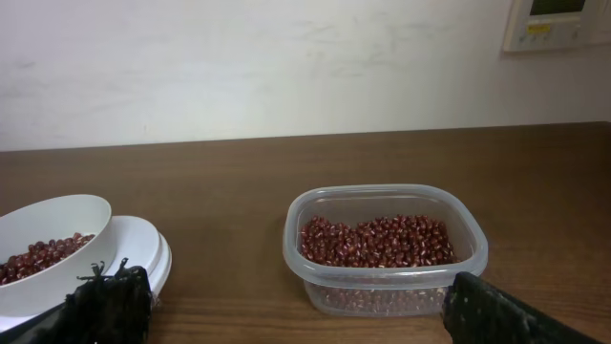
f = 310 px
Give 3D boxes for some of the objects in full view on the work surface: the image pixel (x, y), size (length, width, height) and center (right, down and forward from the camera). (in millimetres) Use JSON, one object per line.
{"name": "clear plastic container", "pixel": [333, 290], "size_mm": [157, 117, 75], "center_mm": [64, 77, 283]}

